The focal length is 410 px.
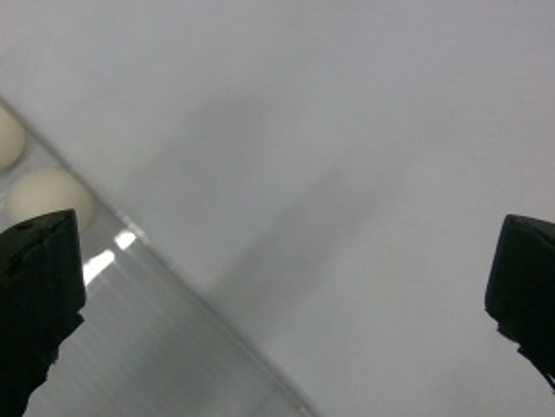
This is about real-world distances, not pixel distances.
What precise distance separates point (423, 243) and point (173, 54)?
18.7 centimetres

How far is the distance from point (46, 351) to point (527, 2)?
32.9 centimetres

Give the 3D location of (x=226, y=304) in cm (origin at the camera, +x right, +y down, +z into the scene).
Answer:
(-2.7, 5.1, 21.7)

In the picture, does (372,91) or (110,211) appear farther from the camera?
(372,91)

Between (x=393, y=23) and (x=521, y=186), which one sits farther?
(x=393, y=23)

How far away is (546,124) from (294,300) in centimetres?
18.3

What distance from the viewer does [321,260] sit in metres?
0.23

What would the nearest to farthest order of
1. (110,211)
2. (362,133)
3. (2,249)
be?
(2,249) < (110,211) < (362,133)

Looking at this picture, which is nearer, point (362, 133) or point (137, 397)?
point (137, 397)

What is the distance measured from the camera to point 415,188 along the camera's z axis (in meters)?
0.24

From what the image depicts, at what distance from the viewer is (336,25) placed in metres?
0.27

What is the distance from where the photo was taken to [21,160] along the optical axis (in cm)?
23.1

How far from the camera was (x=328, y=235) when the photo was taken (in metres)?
0.23

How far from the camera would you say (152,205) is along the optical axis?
22.9 cm

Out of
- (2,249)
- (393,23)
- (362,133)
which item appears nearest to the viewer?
(2,249)

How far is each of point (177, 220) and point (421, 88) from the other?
0.17 m

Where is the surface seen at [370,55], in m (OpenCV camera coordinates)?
(0.057, -0.095, 0.261)

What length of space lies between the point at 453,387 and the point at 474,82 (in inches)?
6.96

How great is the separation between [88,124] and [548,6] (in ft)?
0.98

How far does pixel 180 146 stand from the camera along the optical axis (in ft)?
0.78

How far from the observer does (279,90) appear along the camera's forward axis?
0.25m

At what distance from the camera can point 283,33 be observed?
262 millimetres

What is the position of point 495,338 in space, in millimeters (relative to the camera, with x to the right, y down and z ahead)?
(113, 68, 221)
